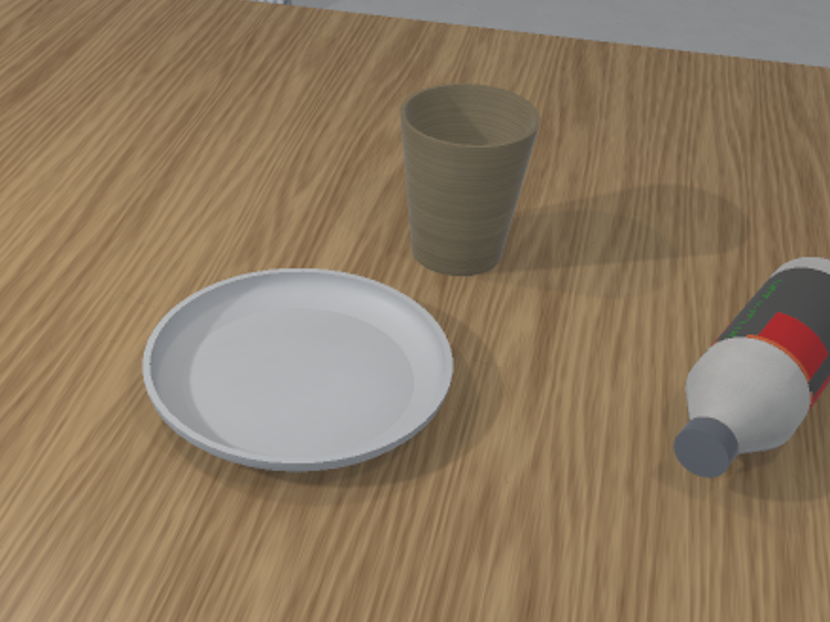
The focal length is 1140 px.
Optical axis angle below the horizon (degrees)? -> around 36 degrees
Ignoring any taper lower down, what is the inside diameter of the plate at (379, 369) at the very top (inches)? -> around 7in
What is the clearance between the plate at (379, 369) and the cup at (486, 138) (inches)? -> around 2in
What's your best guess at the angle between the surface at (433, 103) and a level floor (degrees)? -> around 82 degrees
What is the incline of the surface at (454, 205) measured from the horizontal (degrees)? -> around 83 degrees
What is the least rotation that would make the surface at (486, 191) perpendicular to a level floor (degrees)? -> around 8 degrees
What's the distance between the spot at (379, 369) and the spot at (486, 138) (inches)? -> around 8in
